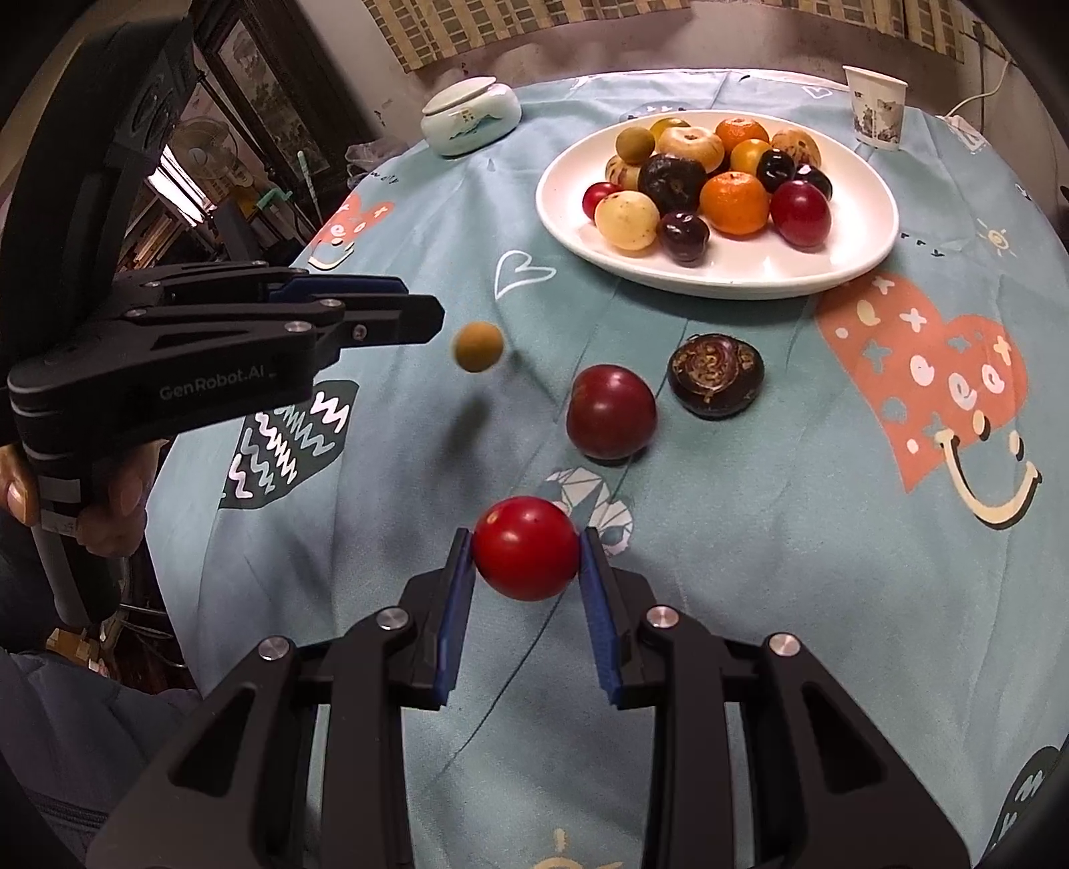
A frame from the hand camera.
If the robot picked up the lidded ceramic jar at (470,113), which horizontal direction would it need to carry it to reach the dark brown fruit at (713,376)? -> right
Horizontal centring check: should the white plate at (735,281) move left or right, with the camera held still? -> left
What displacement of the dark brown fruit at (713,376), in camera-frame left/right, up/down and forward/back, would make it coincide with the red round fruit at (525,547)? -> left: 78 millimeters, down: 54 millimeters and back: 52 millimeters
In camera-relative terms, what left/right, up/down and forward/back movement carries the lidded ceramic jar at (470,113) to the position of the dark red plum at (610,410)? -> right: 104 millimeters, down: 383 millimeters and back: 226 millimeters
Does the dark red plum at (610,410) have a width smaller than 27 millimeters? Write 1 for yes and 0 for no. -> 0
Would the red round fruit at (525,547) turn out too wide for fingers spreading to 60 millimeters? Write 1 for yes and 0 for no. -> 0
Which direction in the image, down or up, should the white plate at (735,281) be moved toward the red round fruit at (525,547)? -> down
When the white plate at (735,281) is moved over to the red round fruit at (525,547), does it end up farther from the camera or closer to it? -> closer
